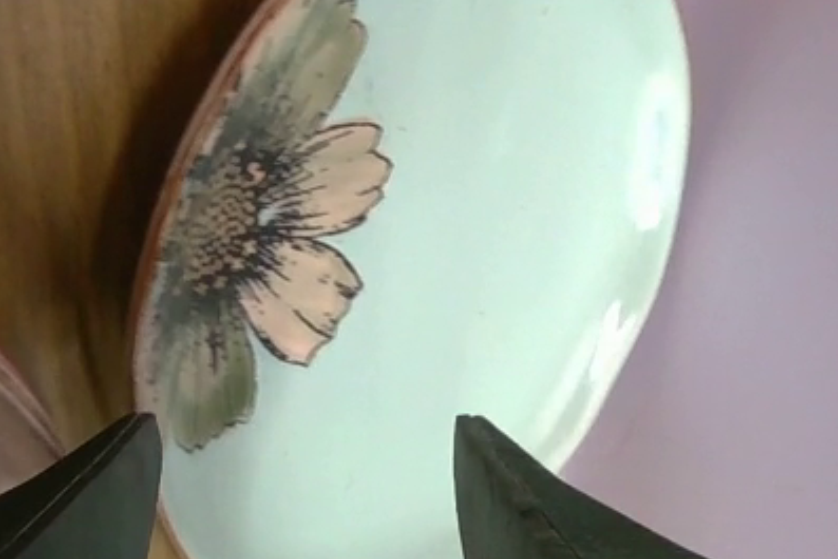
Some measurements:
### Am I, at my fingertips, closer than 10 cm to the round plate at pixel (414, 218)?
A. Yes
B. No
A

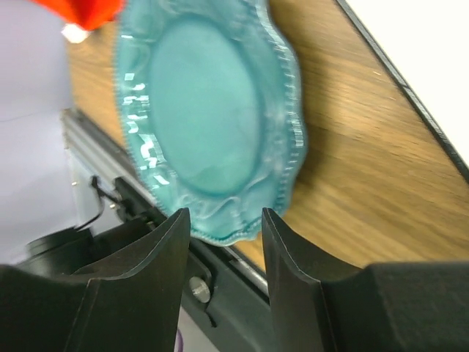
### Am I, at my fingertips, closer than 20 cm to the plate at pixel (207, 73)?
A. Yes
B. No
A

